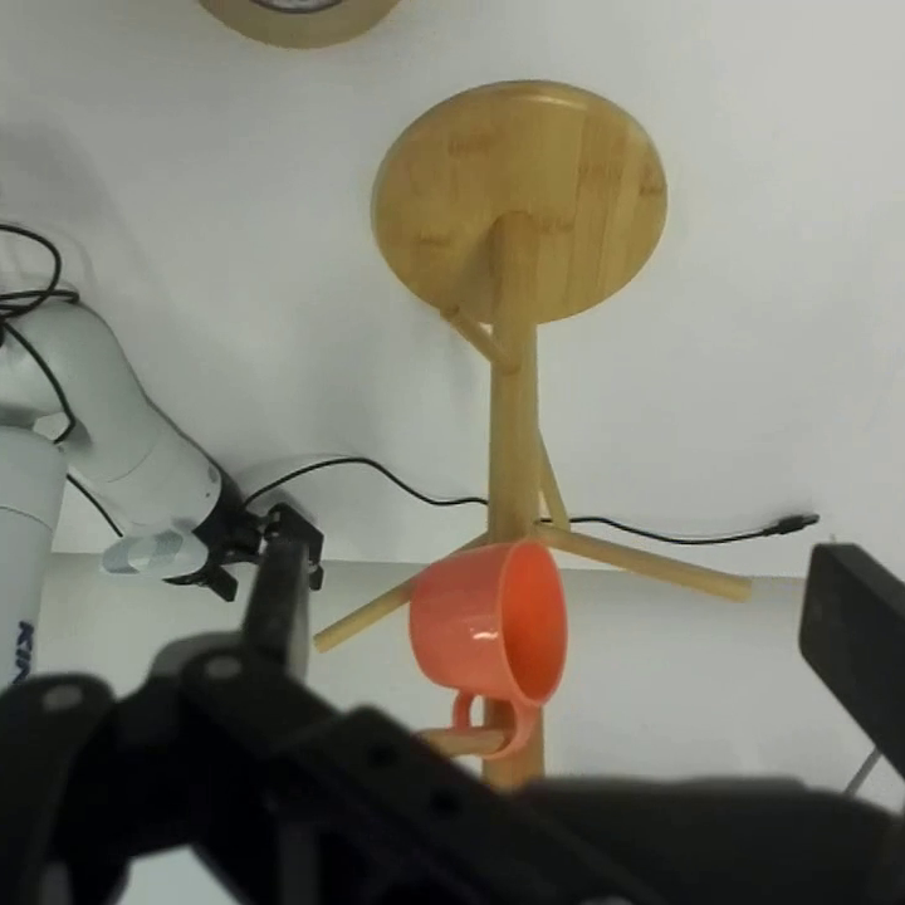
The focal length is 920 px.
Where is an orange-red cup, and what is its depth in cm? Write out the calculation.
Location: (489, 595)
Edges: (471, 551), (517, 749)
Span in the image = sqrt((517 - 471)^2 + (749 - 551)^2) = 203 px
Real span: about 7.1 cm
Distance = focal length * real span / span in the image = 920 * 7.1 / 203 = 32.2 cm
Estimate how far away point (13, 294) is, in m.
0.59
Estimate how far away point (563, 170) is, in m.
0.50
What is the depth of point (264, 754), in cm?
9.7
